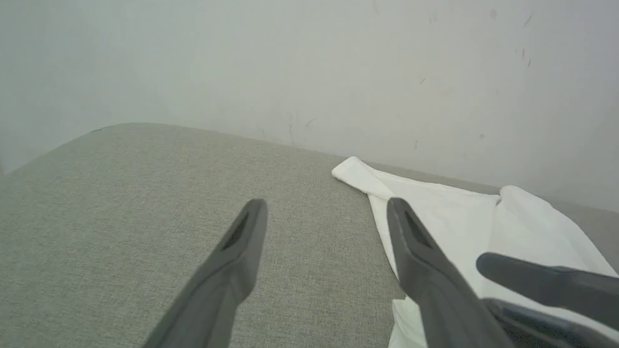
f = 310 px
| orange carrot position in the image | No orange carrot in this image. |
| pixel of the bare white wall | (376, 41) |
